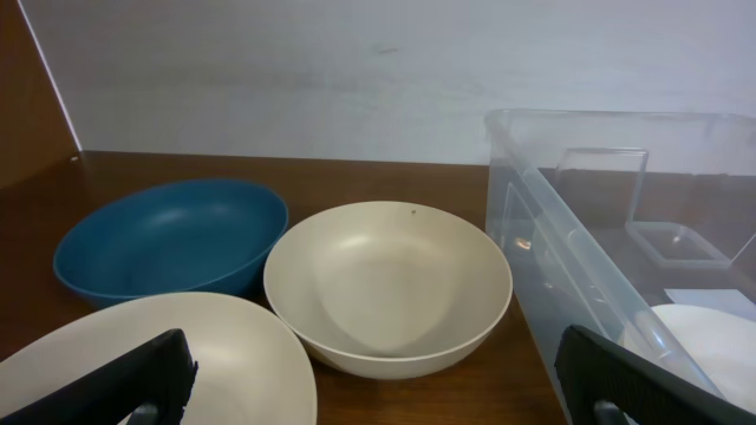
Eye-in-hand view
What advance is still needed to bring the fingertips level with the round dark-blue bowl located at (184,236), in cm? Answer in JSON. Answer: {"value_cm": 30.3}
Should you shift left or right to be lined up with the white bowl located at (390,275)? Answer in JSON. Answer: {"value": "right"}
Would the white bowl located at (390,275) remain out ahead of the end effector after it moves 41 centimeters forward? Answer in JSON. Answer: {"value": false}
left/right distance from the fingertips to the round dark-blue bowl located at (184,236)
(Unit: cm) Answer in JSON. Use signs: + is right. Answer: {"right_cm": -21.9}
